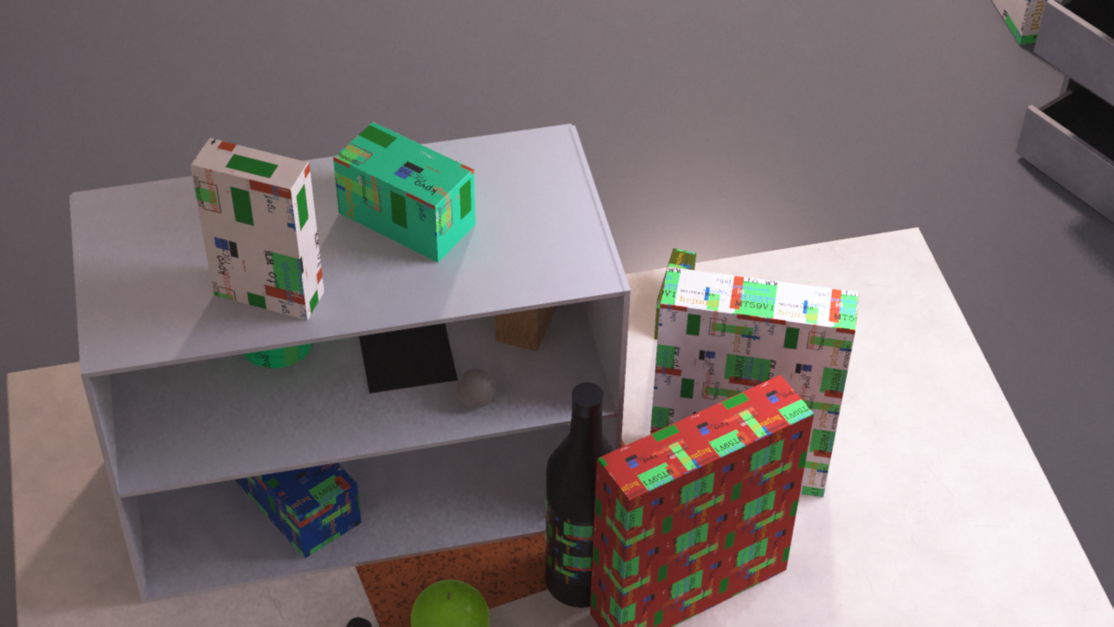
Operator: depth of the tile at <407, 358>
[A] 1.94 metres
[B] 1.21 metres
Robot: [A]
Operator: distance from camera to the bottle at <574, 500>?
[A] 1.83 metres
[B] 3.27 metres
[C] 5.84 metres
[D] 10.45 metres
Robot: [A]
Operator: From this vantage point, how far off is the box at <753, 347>?
[A] 4.19 metres
[B] 9.21 metres
[C] 1.90 metres
Robot: [C]
Operator: Could you work out the distance between the tile at <407, 358> and the bottle at <574, 500>?
[A] 0.16 metres
[B] 0.10 metres
[C] 0.07 metres
[D] 0.25 metres
Robot: [D]
Operator: From this vantage point, how far off is point <328, 117>?
[A] 1.13 metres
[B] 1.97 metres
[C] 3.43 metres
Robot: [C]
Operator: the depth at point <548, 446>?
[A] 1.41 metres
[B] 2.10 metres
Robot: [B]
